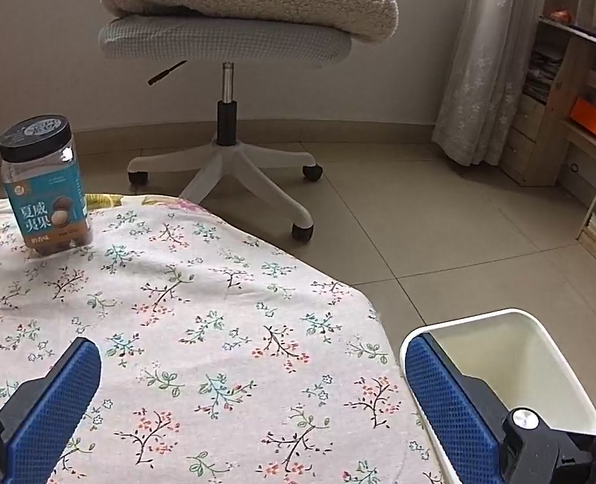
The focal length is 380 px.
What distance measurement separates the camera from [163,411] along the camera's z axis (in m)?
0.288

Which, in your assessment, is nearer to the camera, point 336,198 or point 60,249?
point 60,249

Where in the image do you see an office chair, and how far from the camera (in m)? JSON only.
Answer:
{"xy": [223, 40], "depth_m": 0.563}

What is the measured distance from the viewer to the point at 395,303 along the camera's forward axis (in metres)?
0.803

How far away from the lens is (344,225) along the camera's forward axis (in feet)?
3.309

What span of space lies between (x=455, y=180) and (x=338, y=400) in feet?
3.969

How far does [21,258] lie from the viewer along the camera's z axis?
393 mm

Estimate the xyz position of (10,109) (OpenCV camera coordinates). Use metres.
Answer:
(-0.972, -0.458, 0.970)

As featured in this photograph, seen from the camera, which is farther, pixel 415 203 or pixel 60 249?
pixel 415 203

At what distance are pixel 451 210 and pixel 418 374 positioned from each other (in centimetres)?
115.5

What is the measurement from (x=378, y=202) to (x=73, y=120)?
104.9 centimetres

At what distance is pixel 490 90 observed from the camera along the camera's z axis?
46.25 inches

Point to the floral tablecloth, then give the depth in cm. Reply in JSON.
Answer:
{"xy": [167, 351], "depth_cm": 33.9}

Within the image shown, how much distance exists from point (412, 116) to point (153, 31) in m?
1.213

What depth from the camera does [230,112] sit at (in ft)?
2.929

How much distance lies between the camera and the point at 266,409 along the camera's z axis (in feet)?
1.004

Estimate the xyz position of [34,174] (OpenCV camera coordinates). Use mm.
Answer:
(-289, -75, 342)

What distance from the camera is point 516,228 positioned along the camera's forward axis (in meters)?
1.131

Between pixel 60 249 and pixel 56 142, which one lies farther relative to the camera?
pixel 60 249
